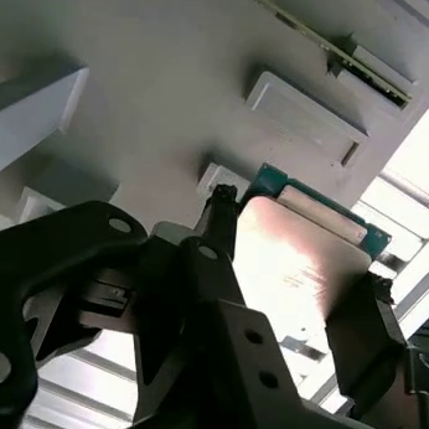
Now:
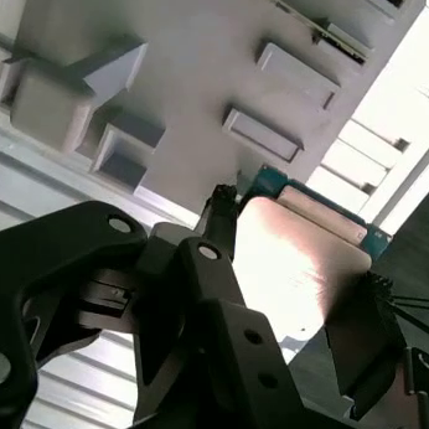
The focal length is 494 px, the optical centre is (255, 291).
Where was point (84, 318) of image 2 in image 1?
on the gripper
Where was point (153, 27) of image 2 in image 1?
[97, 47]
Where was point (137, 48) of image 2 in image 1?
[73, 74]
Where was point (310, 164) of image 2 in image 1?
hidden
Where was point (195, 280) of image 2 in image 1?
on the gripper
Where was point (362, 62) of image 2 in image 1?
[402, 103]
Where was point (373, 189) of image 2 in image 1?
[403, 264]
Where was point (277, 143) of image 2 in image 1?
hidden
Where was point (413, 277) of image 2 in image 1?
hidden
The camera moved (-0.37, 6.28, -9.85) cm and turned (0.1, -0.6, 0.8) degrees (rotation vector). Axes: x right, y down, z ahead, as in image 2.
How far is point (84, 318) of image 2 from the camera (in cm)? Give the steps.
Same point in image 1: it moves with the camera, so can't triangulate
Depth by eye ≈ 10.4 cm
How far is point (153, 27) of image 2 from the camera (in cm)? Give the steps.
Same point in image 1: (97, 47)
Lens distortion: small
With the camera's turn undone = (97, 47) rotated by (-0.1, 0.6, -0.8) degrees = (99, 51)
Disparity in x = 99 - 153 = -54 px
Pixels from centre = 99 - 255 = -156 px
Depth = (focal length · move right - pixels from centre · move ahead) / disparity = (494 · (-0.37) - (-156) · (-9.85)) / (-54) = (-182.78 - 1536.6) / (-54) = -1719.38 / (-54) = 31.8 cm
